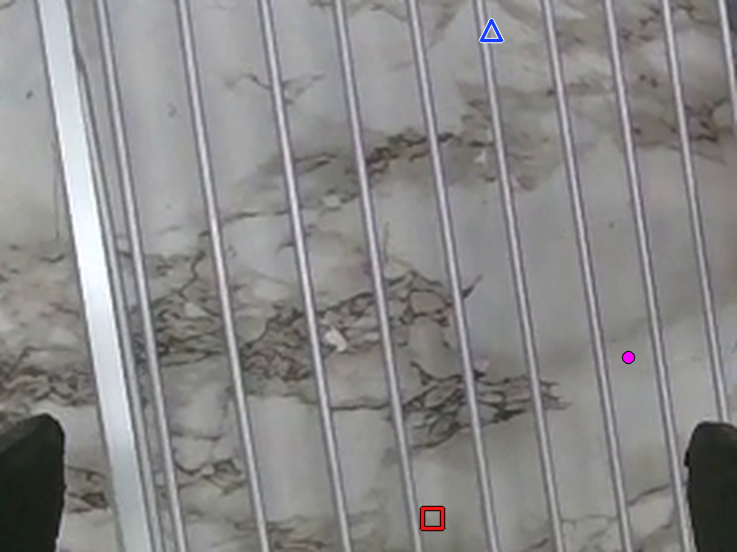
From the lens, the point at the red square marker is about 367 mm away.
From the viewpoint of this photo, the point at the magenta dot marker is 397 mm away.
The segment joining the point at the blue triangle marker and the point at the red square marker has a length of 179 mm.
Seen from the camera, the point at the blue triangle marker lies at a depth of 390 mm.
